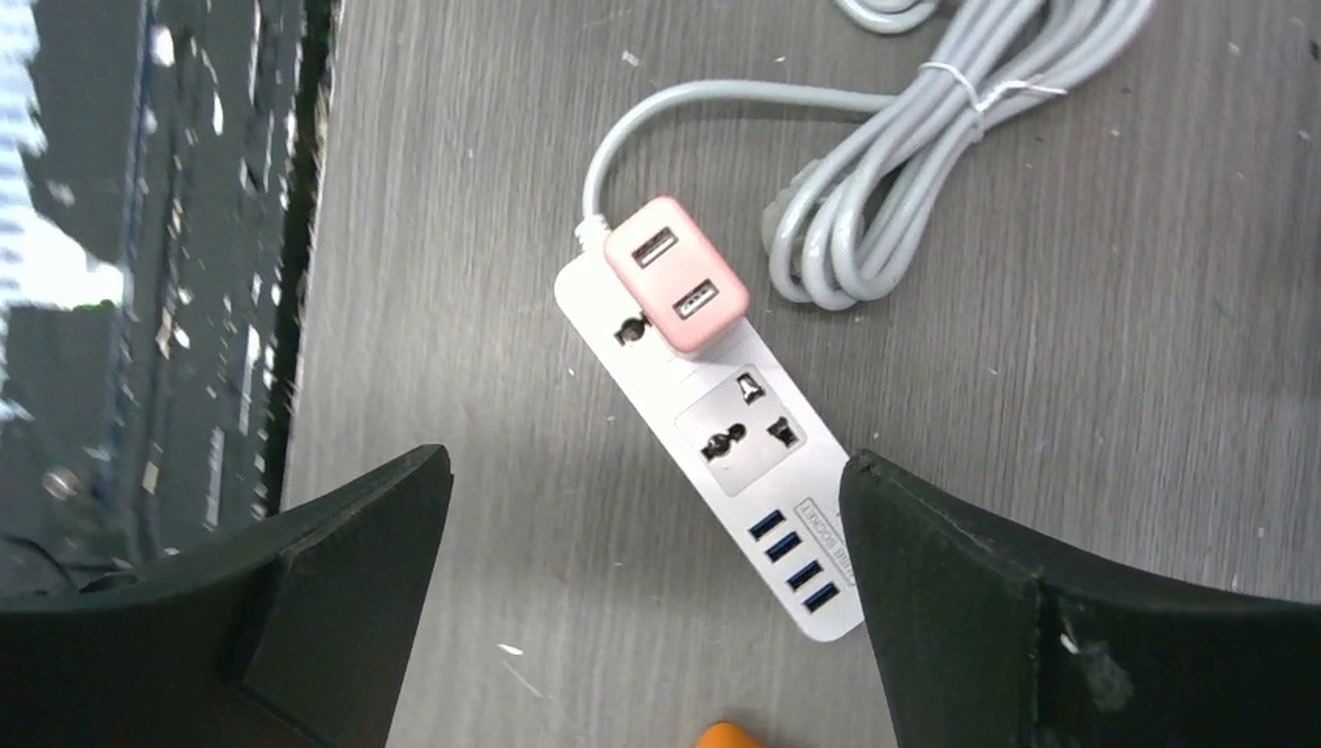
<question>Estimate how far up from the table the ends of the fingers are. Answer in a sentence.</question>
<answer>I'd estimate 110mm.</answer>
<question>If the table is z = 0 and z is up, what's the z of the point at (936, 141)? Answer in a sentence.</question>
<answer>It's 24mm up.</answer>
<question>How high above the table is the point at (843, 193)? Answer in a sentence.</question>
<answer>It's 47mm up.</answer>
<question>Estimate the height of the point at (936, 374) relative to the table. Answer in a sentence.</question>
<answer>Its height is 0mm.</answer>
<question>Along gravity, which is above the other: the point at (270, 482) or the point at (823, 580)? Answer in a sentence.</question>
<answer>The point at (823, 580) is higher.</answer>
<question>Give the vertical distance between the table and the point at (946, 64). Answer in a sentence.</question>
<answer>It's 25mm up.</answer>
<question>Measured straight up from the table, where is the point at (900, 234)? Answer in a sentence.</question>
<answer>Its height is 30mm.</answer>
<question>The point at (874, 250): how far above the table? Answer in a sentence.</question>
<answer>Its height is 33mm.</answer>
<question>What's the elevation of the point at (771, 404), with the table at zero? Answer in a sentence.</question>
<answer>It's 28mm up.</answer>
